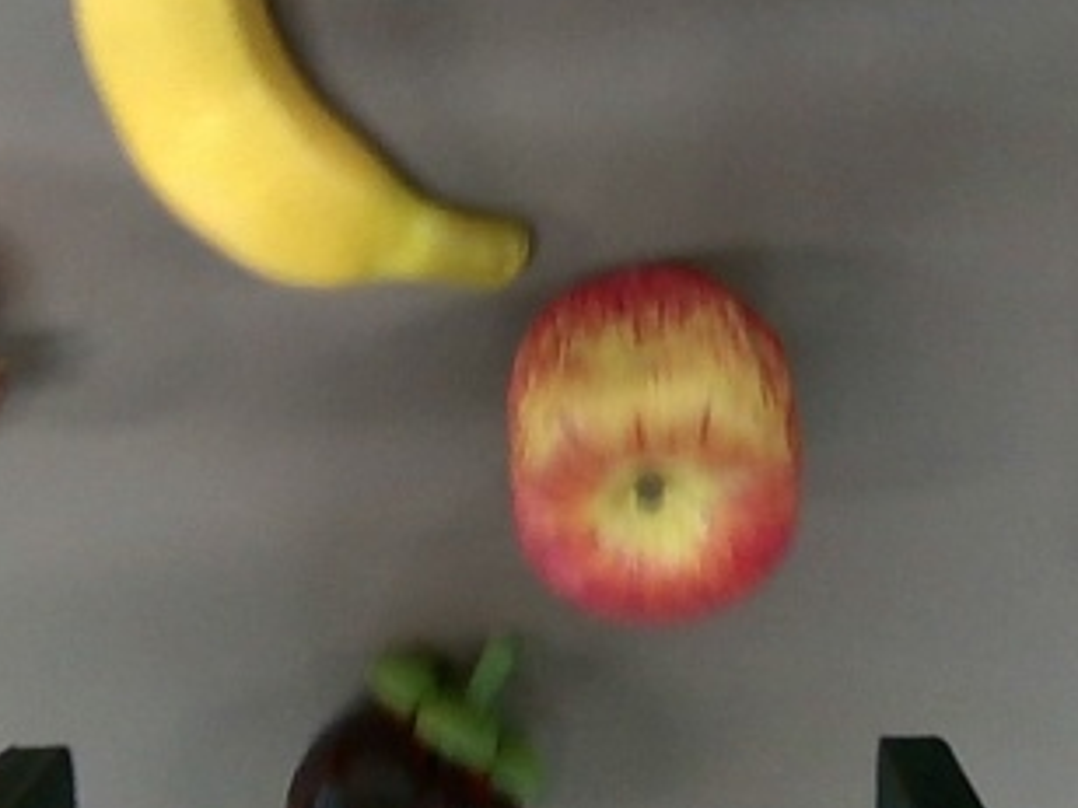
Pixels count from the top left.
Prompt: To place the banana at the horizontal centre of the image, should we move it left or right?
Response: Right

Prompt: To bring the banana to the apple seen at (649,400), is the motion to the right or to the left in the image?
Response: Right

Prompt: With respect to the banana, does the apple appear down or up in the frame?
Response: Down

